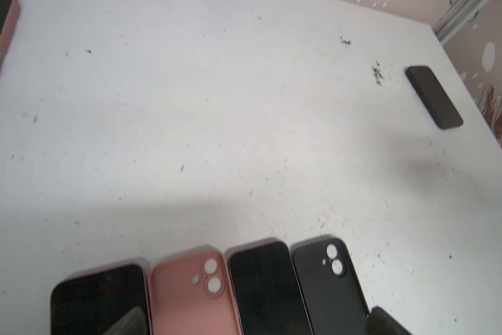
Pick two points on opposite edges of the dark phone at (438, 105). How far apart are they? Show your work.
True span ~ 15.0 cm
Endpoints: (414, 66), (452, 127)
Span in the image = sqrt((452 - 414)**2 + (127 - 66)**2) = 72 px
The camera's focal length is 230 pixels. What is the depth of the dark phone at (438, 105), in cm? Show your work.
Depth = focal length * true span / span in the image = 230 * 15.0 / 72 = 47.9 cm
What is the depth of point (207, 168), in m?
0.279
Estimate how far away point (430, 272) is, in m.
0.317
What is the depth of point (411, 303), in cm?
29.0
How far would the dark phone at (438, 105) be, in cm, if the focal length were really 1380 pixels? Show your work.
Depth = focal length * true span / span in the image = 1380 * 15.0 / 72 = 287.5 cm
